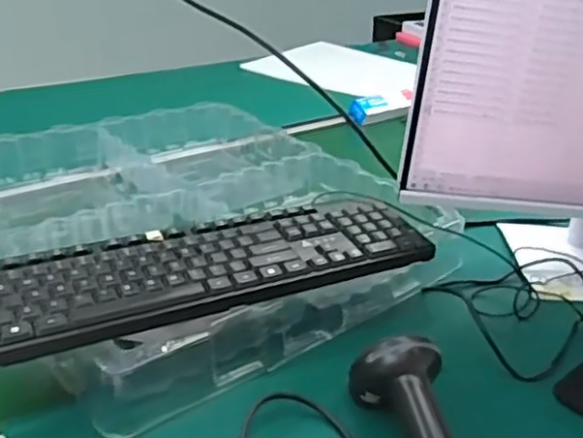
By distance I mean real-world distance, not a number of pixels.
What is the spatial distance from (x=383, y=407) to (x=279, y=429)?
8.5 cm

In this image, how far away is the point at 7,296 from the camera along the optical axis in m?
0.528

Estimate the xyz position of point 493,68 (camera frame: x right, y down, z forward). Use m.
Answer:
(0.185, -0.139, 0.594)

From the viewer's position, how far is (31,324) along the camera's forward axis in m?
0.500

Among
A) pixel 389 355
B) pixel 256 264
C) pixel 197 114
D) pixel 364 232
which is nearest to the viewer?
pixel 389 355

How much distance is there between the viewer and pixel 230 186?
0.809 meters

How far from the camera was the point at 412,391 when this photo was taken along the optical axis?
0.492m

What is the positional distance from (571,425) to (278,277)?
11.09 inches

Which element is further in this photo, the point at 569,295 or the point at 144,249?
the point at 569,295

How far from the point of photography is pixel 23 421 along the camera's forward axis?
527 mm

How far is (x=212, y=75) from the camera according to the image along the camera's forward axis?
4.587 feet

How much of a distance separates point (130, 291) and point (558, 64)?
16.50 inches

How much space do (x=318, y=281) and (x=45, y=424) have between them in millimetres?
236

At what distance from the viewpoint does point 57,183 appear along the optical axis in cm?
89.3

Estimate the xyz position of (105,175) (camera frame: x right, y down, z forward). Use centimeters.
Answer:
(-23.7, -5.6, 89.3)

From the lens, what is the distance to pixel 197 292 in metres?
0.548

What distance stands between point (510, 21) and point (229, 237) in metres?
0.317

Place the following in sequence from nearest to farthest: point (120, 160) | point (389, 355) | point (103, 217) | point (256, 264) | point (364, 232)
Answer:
point (389, 355)
point (256, 264)
point (364, 232)
point (103, 217)
point (120, 160)

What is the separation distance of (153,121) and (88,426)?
0.551 metres

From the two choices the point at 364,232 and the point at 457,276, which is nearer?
the point at 364,232

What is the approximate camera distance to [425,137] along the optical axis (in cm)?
63.5

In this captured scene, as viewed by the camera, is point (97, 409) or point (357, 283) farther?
point (357, 283)

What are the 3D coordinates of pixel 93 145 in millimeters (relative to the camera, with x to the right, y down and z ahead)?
(-261, -98, 927)
